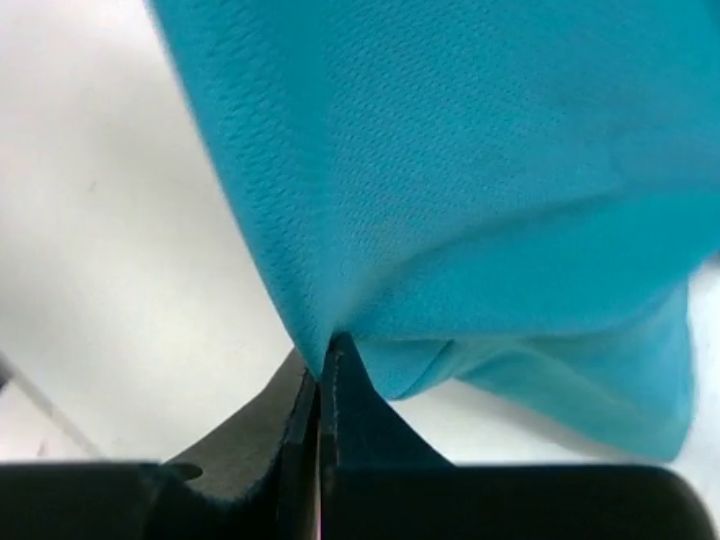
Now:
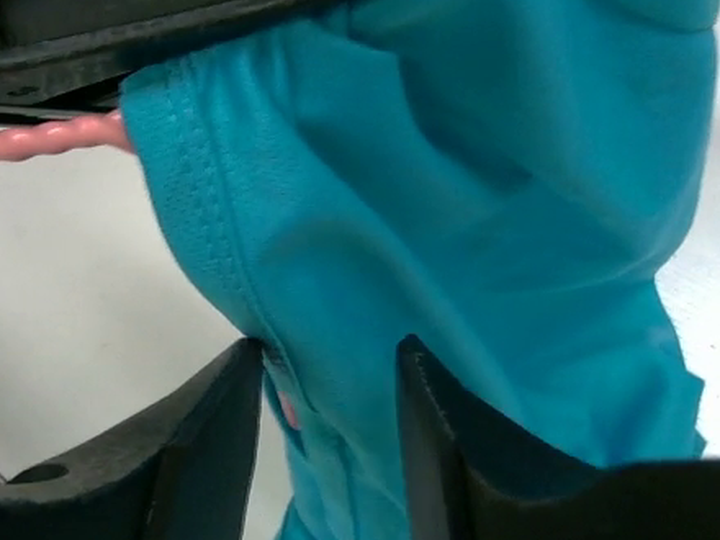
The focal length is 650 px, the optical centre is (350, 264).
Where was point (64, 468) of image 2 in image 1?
on the gripper
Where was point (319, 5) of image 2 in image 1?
moved
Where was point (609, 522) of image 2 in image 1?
on the gripper
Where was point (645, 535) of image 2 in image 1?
on the gripper
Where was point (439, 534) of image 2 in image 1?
on the gripper
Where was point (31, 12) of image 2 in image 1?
out of view
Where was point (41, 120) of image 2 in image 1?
moved
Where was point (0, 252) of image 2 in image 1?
out of view
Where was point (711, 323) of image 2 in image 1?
out of view
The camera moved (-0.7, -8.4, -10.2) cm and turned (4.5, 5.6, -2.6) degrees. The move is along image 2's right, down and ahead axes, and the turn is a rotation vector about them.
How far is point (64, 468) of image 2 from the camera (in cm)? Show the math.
Match in image 1: it moves with the camera, so can't triangulate
Depth ≈ 7.5 cm
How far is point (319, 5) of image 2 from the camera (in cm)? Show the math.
Match in image 1: it moved, so can't triangulate
Depth ≈ 10.7 cm
